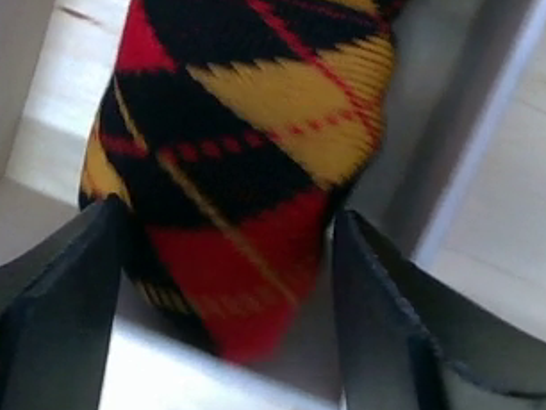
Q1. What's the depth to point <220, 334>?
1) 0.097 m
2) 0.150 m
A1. 2)

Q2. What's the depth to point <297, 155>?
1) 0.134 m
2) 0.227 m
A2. 1)

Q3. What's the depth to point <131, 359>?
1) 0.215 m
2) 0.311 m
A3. 1)

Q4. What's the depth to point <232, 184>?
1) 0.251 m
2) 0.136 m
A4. 2)

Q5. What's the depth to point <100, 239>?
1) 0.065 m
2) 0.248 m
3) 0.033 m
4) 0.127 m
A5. 4)

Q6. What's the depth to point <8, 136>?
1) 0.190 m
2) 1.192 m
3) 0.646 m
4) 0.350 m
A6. 1)

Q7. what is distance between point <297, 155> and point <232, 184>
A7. 0.014 m

